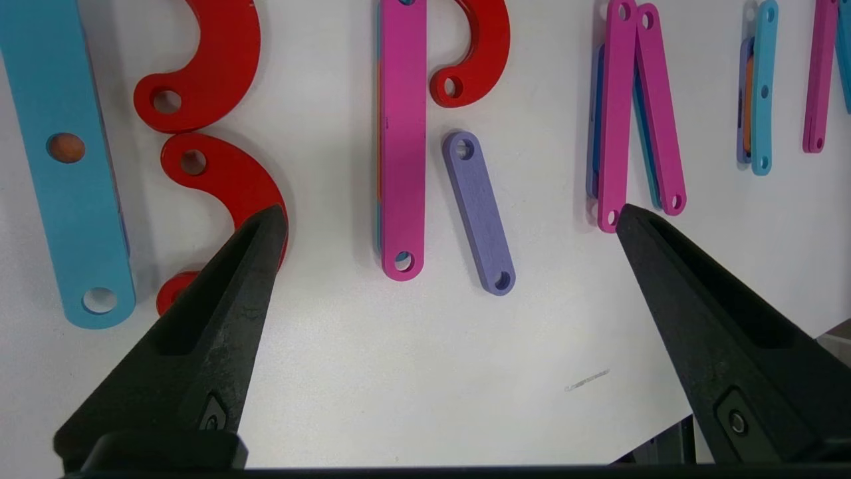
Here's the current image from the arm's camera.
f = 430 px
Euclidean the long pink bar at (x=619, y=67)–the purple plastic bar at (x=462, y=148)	11 cm
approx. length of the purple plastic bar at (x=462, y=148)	9 cm
